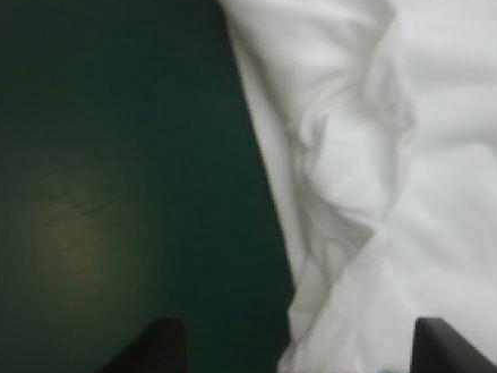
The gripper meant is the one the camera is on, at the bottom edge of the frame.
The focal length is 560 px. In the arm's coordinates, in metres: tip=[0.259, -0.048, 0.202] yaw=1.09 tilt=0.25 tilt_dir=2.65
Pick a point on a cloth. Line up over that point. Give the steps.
Cloth: pixel (459, 119)
Going straight down, the gripper lands at: (299, 254)
Gap right in the image ≈ 0.067 m
Gap up in the image ≈ 0.055 m
Image right, in the arm's axes = (cos(yaw), sin(yaw)) = (cos(1.09), sin(1.09)) = (0.462, 0.887)
Image up, in the arm's axes = (-sin(yaw), cos(yaw)) = (-0.887, 0.462)
Move = gap right * image right + gap up * image up = 0.067 * (0.462, 0.887) + 0.055 * (-0.887, 0.462) = (-0.018, 0.085) m
New position = tip + move = (0.259, -0.048) + (-0.018, 0.085) = (0.241, 0.037) m
Length of the move = sqrt((-0.018)^2 + 0.085^2) = 0.087 m
Lined up already (within 0.02 m)? 0.087 >= 0.02, so no
